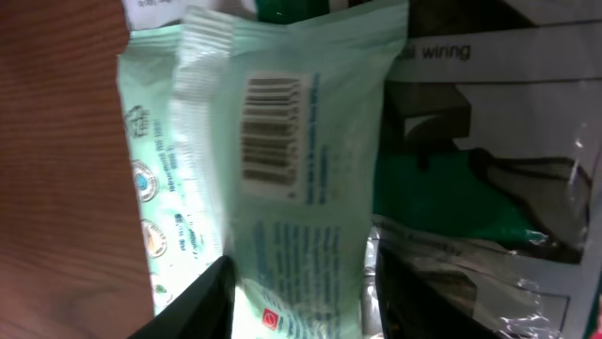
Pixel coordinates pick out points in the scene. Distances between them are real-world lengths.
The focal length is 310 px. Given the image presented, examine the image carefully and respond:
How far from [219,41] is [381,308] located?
85mm

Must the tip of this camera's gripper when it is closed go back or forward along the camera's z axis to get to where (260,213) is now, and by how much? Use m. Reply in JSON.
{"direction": "back", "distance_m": 0.022}

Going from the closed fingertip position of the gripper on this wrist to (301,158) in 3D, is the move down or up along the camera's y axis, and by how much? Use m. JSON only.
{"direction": "up", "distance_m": 0.037}

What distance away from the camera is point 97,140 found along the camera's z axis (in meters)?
0.139

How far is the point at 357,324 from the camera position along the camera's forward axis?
0.085 metres

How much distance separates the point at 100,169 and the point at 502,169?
16.0cm

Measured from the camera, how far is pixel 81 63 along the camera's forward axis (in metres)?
0.126

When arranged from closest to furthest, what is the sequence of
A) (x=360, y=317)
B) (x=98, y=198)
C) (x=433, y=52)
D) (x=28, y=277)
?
(x=433, y=52) < (x=360, y=317) < (x=98, y=198) < (x=28, y=277)

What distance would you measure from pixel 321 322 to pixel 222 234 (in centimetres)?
3.5

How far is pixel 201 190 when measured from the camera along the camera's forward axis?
0.084 m

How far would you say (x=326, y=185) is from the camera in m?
0.066

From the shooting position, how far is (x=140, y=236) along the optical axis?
152 millimetres

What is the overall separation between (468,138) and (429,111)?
10 millimetres

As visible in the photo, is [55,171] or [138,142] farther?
[55,171]

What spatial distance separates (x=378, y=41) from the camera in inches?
2.47

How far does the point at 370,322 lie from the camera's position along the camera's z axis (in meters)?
0.089

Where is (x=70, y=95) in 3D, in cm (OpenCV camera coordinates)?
(-10.2, -3.2, 13.5)

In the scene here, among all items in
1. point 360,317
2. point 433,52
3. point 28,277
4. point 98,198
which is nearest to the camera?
point 433,52

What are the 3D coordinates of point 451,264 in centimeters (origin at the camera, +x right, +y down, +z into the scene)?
(3.9, 2.4, 7.7)

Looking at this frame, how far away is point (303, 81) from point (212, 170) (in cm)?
3.3

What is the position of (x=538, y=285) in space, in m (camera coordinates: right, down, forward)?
(0.056, 0.027, 0.070)

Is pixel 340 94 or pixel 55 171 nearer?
pixel 340 94

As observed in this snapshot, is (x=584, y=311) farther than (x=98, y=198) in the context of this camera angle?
No

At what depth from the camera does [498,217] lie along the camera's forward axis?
0.068m

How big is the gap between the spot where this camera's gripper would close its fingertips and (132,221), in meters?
0.099

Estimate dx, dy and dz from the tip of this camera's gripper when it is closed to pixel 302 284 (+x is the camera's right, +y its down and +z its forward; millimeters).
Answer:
(1, -6, -19)
